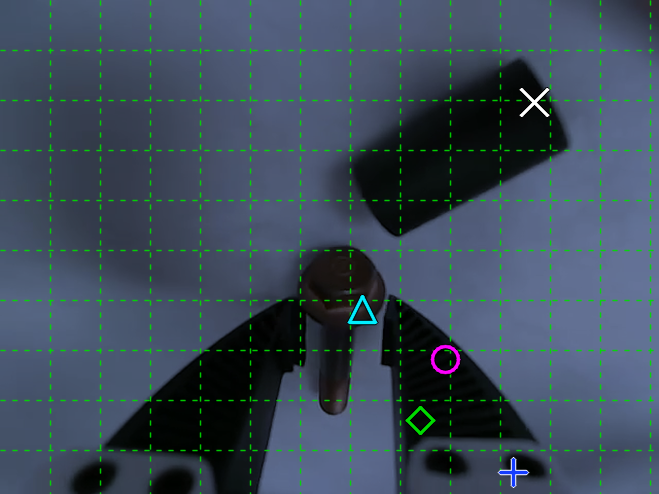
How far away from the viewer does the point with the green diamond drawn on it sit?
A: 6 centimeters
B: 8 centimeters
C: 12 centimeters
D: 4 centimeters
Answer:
B: 8 centimeters
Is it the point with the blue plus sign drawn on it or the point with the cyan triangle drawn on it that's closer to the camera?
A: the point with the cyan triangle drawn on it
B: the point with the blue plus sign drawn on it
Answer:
B: the point with the blue plus sign drawn on it
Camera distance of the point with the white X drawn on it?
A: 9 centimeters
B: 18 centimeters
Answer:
A: 9 centimeters
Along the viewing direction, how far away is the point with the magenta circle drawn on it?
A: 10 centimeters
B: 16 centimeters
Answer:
A: 10 centimeters
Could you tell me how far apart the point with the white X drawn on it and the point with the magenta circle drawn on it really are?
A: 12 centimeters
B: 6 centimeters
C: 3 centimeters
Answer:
B: 6 centimeters
